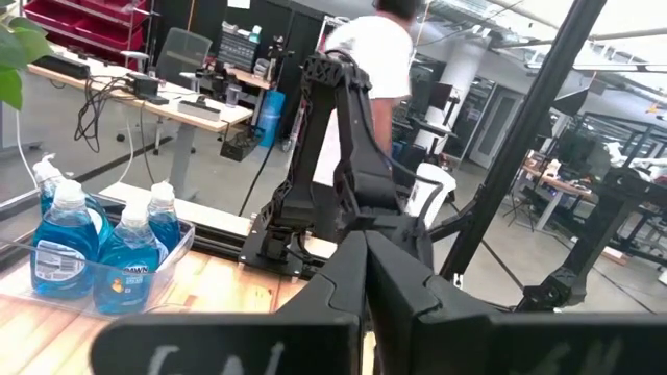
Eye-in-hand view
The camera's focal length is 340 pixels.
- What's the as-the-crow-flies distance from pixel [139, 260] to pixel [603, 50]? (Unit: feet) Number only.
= 18.3
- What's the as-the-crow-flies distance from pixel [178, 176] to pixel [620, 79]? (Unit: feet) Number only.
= 17.7
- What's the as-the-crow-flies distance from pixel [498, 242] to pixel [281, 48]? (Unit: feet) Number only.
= 11.5
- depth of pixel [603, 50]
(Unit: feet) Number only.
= 13.9
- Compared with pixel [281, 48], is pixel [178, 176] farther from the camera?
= No.
